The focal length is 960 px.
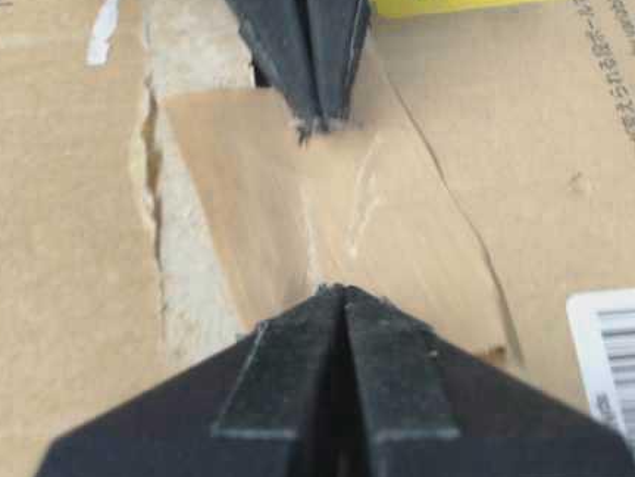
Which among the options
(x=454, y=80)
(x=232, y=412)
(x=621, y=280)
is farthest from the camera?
(x=454, y=80)

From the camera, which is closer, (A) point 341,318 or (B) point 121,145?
(A) point 341,318

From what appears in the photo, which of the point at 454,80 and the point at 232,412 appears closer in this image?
the point at 232,412

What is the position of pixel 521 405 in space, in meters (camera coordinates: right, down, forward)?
(0.022, 0.018, 0.103)

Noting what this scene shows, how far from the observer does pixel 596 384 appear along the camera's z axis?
0.161 metres

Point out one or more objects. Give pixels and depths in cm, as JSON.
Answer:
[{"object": "seams", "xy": [152, 170], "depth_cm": 19.3}]

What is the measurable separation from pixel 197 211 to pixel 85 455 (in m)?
0.097

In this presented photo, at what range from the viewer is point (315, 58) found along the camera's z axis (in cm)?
17.6

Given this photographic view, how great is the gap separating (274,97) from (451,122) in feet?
0.121

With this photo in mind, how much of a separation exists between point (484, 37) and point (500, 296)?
0.067 m

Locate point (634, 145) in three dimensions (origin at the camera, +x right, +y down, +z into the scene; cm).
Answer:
(6.4, -1.9, 19.1)

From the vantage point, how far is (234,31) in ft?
0.698

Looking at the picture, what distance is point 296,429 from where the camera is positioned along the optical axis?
0.318ft

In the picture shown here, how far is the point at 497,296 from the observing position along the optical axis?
0.558 ft

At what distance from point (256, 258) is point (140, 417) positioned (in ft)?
0.252

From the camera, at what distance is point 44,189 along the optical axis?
192 mm

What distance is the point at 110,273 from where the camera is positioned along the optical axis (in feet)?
0.590

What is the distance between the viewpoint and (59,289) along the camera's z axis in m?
0.178
